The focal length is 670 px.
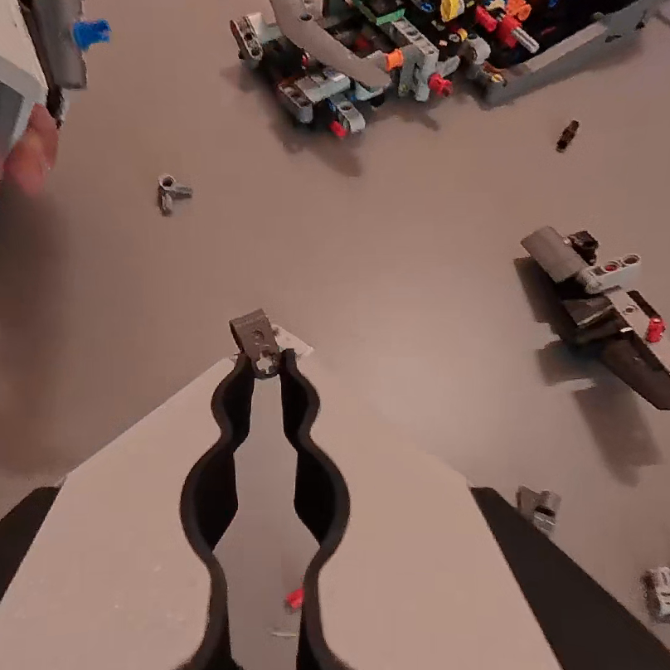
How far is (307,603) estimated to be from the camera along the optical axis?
73 mm

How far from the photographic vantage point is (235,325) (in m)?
0.152

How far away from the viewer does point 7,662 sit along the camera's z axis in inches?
2.45

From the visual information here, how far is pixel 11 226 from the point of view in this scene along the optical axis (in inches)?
11.78

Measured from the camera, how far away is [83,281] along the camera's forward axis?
286mm

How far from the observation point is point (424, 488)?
94 mm
